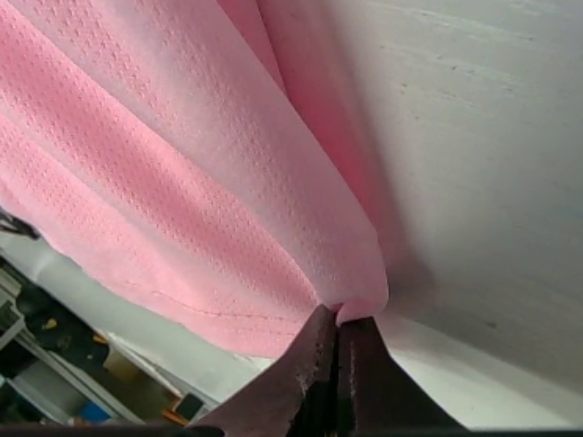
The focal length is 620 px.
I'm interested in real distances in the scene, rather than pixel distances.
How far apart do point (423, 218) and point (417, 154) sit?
0.054 feet

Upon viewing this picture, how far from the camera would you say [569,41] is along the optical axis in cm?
6.0

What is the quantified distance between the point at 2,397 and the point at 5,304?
0.346m

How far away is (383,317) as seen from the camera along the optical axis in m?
0.154

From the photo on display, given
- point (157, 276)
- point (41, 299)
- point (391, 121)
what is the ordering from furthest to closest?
point (41, 299), point (157, 276), point (391, 121)

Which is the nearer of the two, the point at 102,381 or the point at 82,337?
the point at 82,337

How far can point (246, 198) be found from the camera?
111mm

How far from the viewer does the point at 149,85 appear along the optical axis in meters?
0.102

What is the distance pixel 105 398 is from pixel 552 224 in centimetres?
238.5

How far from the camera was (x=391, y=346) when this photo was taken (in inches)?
6.60

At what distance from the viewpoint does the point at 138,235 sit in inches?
6.68

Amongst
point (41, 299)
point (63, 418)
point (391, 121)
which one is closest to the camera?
point (391, 121)

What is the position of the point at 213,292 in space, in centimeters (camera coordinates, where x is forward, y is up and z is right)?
(16.2, -1.9, -1.9)

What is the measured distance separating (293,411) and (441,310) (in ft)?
0.183

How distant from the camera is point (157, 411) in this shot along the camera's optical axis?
227.2cm

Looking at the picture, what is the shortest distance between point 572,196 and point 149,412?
2352 mm

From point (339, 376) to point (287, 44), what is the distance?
52mm

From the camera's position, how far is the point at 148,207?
0.143 meters

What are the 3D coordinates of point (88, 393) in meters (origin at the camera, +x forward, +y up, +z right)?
(2.309, -0.634, -0.724)

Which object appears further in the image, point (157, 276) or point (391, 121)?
point (157, 276)

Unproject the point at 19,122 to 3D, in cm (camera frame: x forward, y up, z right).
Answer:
(14.4, 2.1, -5.9)

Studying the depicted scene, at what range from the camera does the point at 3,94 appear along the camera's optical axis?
0.456 feet
